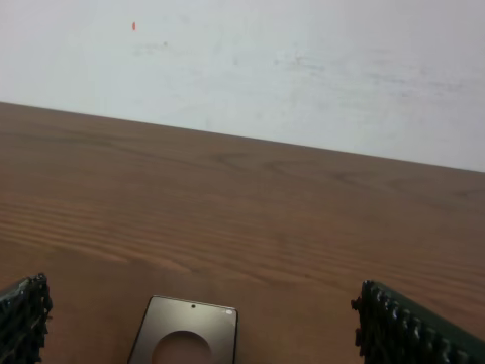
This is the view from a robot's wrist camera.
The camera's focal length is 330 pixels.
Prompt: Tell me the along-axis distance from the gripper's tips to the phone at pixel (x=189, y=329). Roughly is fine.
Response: 11 centimeters.

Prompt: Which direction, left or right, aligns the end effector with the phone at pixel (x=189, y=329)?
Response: Left.

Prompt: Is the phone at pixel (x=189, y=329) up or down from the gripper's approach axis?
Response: Down.

